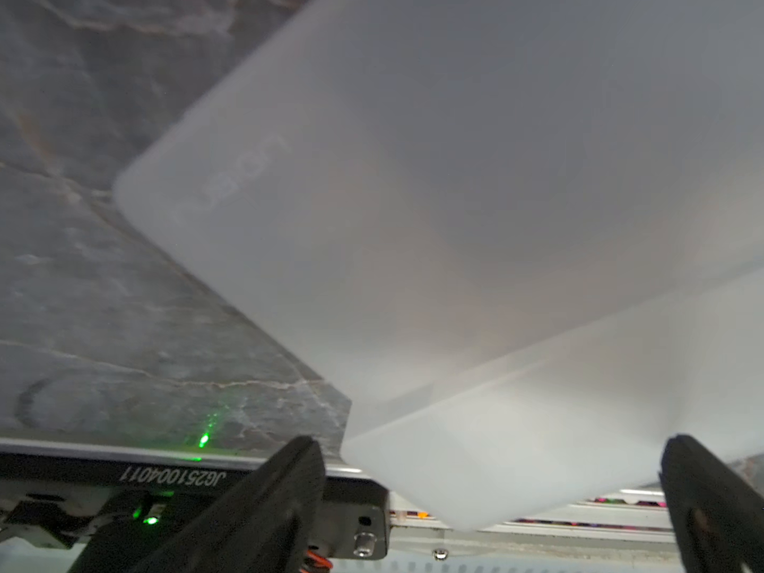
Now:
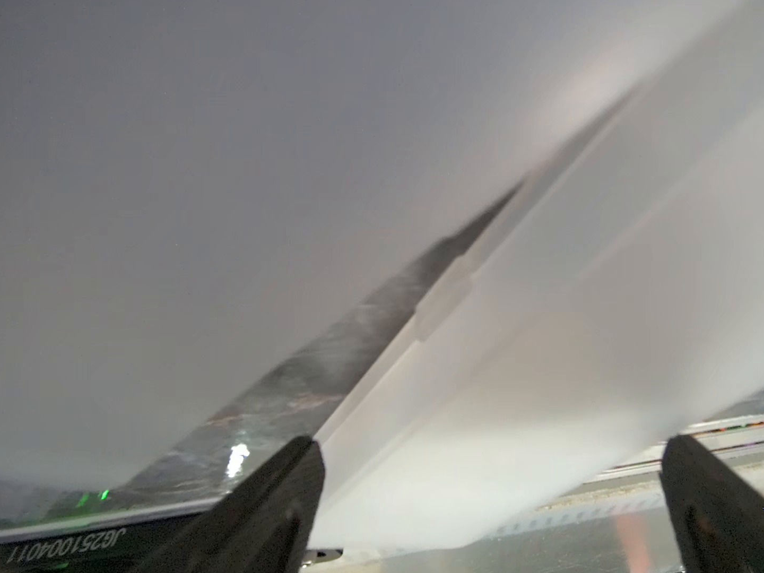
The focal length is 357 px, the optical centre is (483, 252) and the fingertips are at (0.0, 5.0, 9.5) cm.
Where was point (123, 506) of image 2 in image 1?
[233, 450]
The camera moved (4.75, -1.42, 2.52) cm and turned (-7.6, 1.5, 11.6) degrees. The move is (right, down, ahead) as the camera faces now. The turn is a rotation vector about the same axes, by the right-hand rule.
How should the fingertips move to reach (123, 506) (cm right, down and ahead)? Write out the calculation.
In image 1: (233, 450)
Lens distortion: small
Corrected for the turn = (233, 450) rotated by (7.6, -1.5, -11.6) degrees = (275, 438)
Shift in x = 275 - 123 = 152 px
Pixels from centre = 275 - 483 = -208 px
Depth = (focal length * move right - pixels from centre * move ahead) / shift = (357 * 4.75 - (-208) * 2.52) / 152 = (1695.75 - (-524.16)) / 152 = 2219.91 / 152 = 14.6 cm
Right of the camera ~ -14.8 cm
Down from the camera ~ 9.8 cm
From the fingertips = (right, down, depth) - fingertips = (-14.8, 9.8, 14.6) - (0.0, 5.0, 9.5) = (-14.8, 4.8, 5.1) cm
Would closing now pinch that exact spot? no
